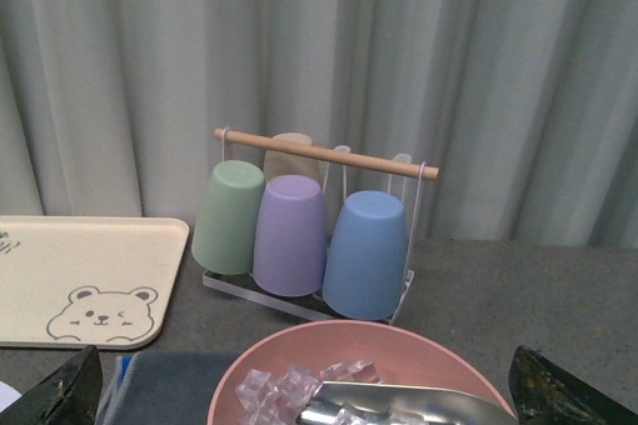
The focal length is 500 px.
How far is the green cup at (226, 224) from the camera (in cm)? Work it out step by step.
True size ≈ 12.2 cm
Edges: (219, 272), (236, 160)
Size in pixels = √((236 − 219)² + (272 − 160)²) = 113 px
Distance from the camera = focal length × true size ÷ size in pixels = 500 × 12.2 ÷ 113 = 54.0 cm
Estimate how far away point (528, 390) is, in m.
0.094
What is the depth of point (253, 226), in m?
0.510
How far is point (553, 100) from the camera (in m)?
0.644
